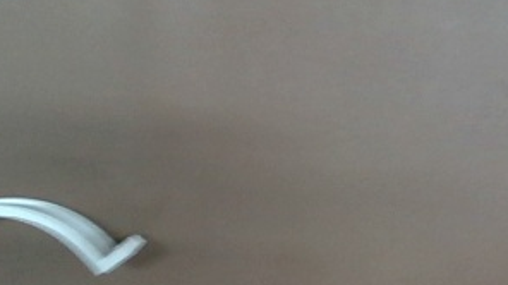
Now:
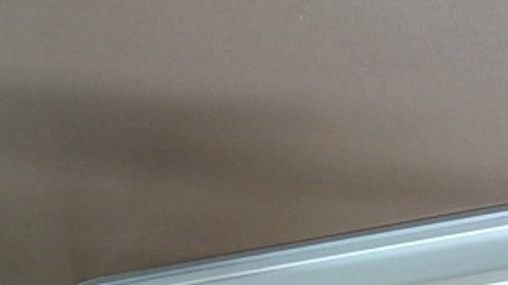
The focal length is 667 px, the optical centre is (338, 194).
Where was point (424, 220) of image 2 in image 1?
out of view
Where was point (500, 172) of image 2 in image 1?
out of view
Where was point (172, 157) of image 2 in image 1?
out of view
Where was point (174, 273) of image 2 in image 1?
out of view
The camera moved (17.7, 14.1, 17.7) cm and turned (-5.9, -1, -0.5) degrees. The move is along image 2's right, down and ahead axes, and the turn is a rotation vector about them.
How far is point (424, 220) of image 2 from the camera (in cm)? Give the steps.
Same point in image 1: out of view, so can't triangulate
Depth by eye ≈ 32.4 cm
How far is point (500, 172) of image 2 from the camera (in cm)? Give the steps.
Same point in image 1: out of view, so can't triangulate
Depth by eye ≈ 32.1 cm
